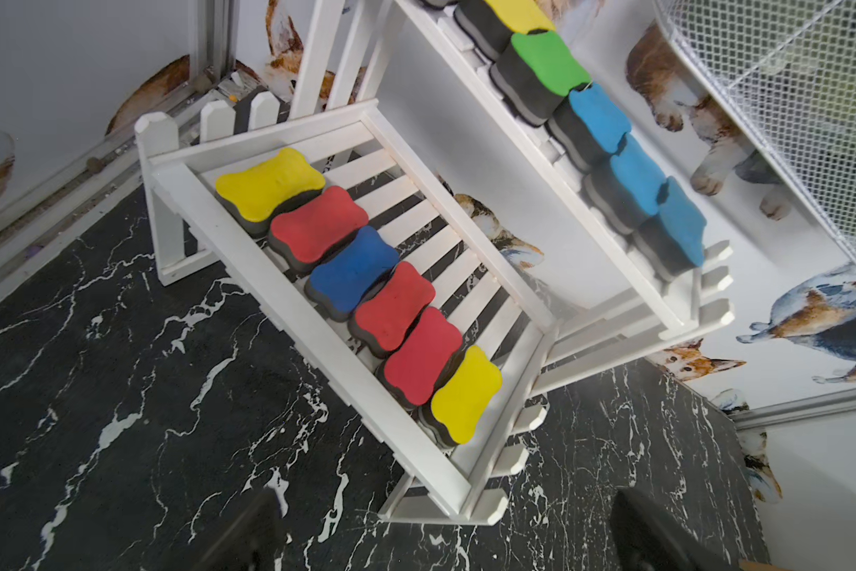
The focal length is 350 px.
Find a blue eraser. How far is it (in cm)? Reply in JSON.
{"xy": [341, 278], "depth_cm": 23.8}
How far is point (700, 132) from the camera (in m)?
0.425
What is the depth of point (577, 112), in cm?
18.6
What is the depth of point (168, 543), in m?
0.251
